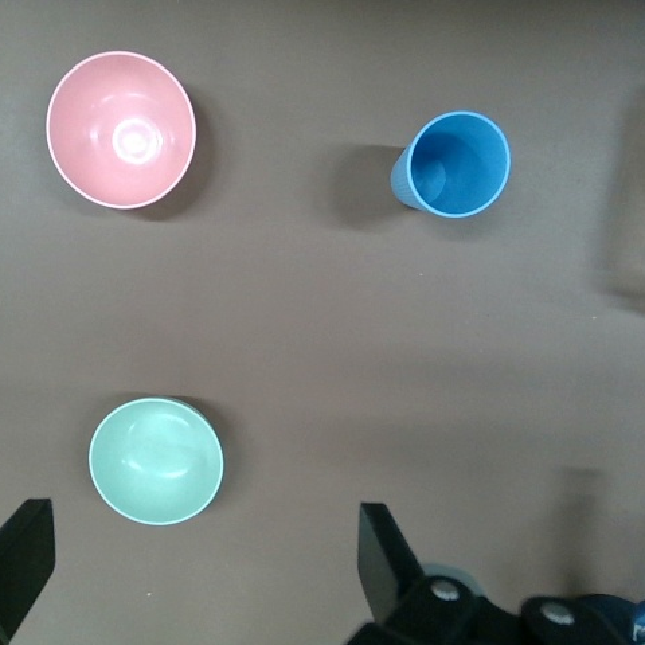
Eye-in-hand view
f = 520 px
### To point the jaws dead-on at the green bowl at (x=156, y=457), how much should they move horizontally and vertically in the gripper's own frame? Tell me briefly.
Go 3.2 inches to the left and 5.2 inches down.

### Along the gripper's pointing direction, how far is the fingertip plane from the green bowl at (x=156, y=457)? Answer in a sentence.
Along where the gripper points, the separation between its tips and the green bowl at (x=156, y=457) is 15.5 inches.

